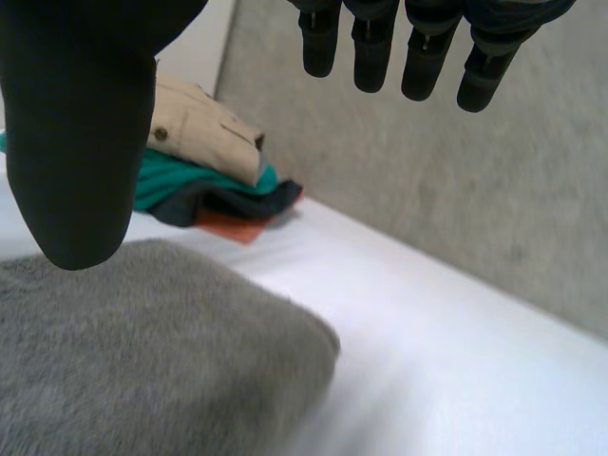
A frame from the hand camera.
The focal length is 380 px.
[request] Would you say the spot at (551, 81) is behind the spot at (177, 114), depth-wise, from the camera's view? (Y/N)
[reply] Y.
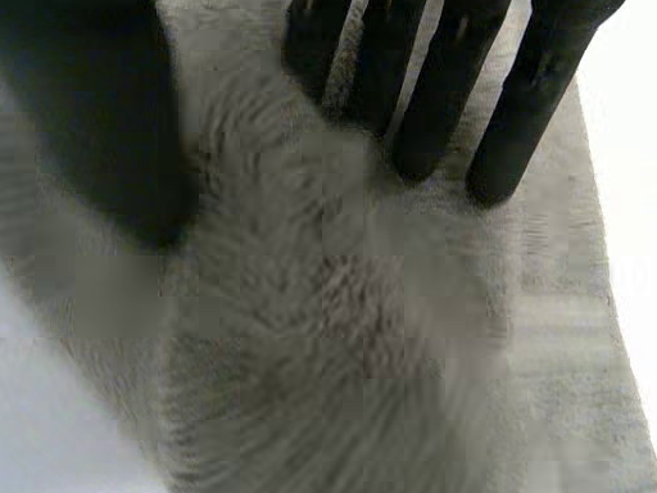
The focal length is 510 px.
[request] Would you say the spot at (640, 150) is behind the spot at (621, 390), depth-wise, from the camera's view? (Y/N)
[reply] Y.
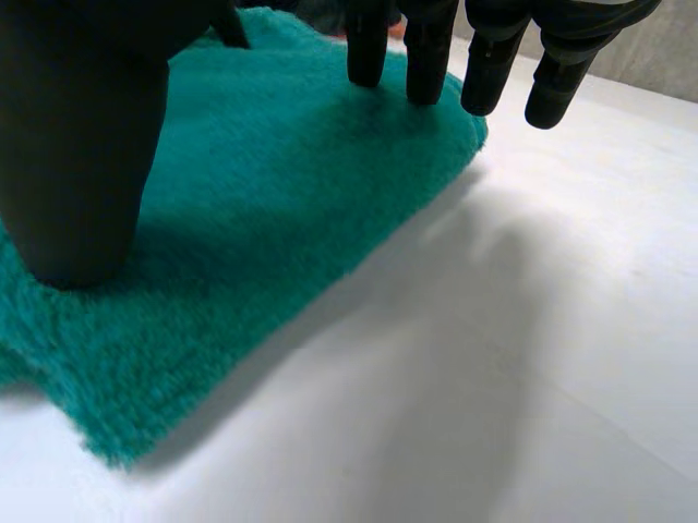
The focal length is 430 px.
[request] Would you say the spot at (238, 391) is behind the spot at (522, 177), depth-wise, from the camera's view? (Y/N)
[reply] N.
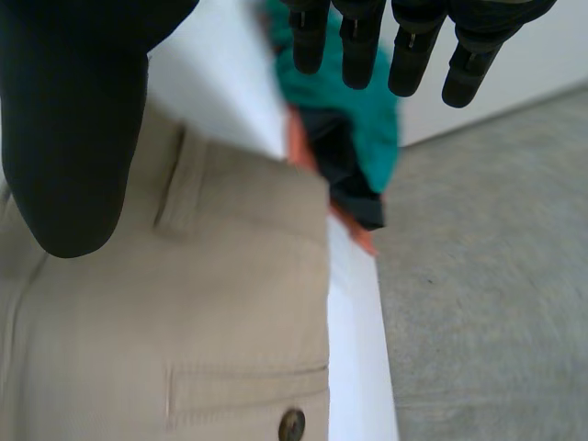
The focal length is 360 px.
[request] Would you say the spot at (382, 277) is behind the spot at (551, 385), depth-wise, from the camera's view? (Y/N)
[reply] Y.
